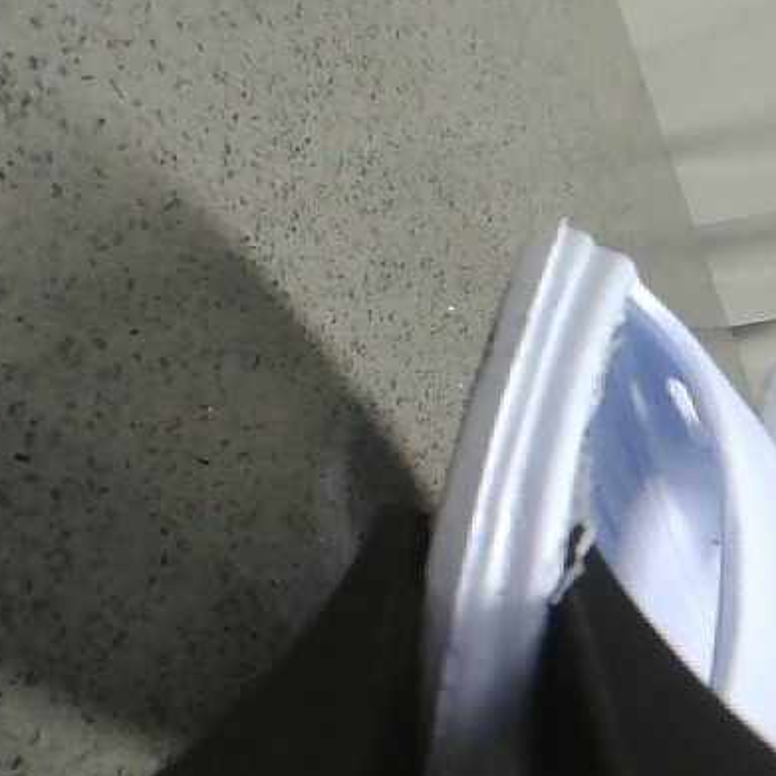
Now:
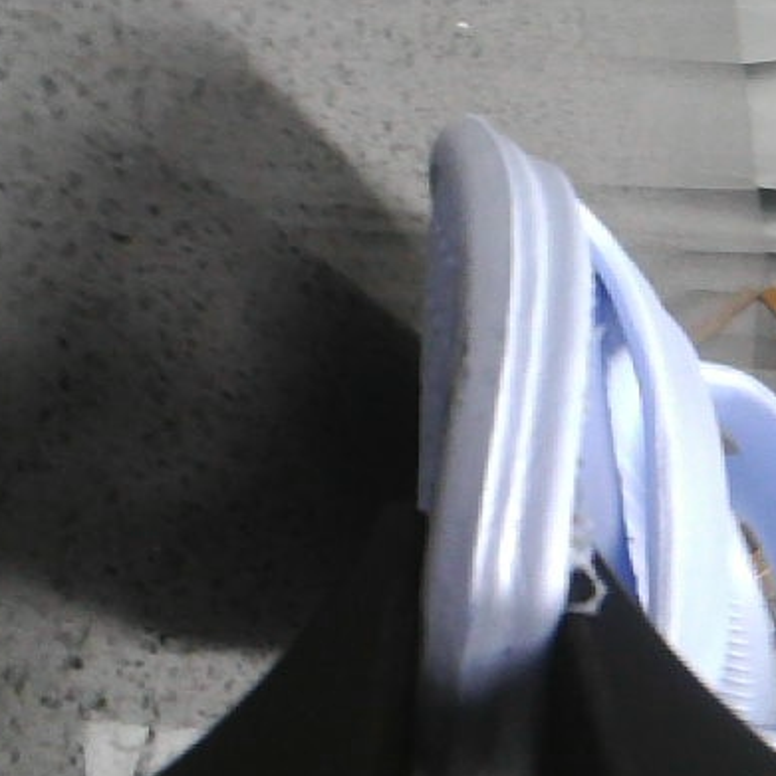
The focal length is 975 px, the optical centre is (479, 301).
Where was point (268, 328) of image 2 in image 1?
[314, 532]
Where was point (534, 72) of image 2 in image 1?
hidden
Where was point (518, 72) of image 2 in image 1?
hidden
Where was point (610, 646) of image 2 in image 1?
on the gripper
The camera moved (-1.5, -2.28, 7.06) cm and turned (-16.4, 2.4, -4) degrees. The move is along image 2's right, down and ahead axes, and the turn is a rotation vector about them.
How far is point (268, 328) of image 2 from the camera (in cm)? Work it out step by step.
In image 1: (314, 532)
Lens distortion: small
With the camera's turn undone = (314, 532) rotated by (16.4, -2.4, 4) degrees = (270, 236)
Shift in y = 236 − 328 = -92 px
Pixels from centre = 236 − 301 = -65 px
Depth = (focal length × move down − pixels from centre × move ahead) ÷ shift = (975 × (-2.28) − (-65) × 7.06) ÷ (-92) = (-2223 − (-458.9)) ÷ (-92) = -1764.1 ÷ (-92) = 19.2 cm
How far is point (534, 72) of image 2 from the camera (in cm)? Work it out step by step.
In image 1: hidden, so can't triangulate
Depth by eye ≈ 31.5 cm
